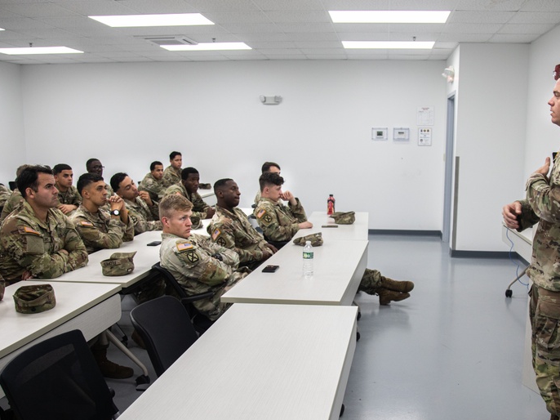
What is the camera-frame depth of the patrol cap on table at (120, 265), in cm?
358.2
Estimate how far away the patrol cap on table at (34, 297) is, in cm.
274.0
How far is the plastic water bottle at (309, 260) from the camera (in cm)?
350.0
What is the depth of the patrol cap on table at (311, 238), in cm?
453.9
